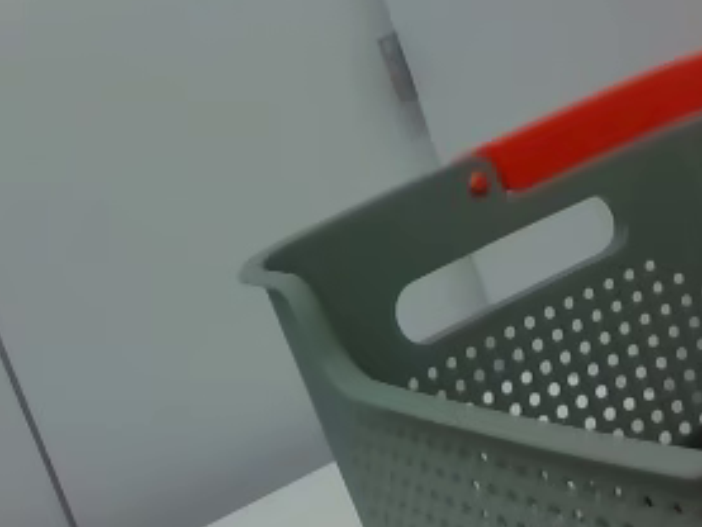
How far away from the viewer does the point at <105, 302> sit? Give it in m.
Close to 0.963 meters.

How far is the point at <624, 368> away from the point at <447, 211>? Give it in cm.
It's about 10.7 centimeters.

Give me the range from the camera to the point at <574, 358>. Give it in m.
Estimated at 0.664 meters.

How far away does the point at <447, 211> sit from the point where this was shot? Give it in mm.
The depth is 639 millimeters.

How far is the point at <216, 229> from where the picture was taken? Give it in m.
Maybe 0.976 meters.

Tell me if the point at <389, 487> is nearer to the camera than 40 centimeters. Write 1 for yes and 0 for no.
0

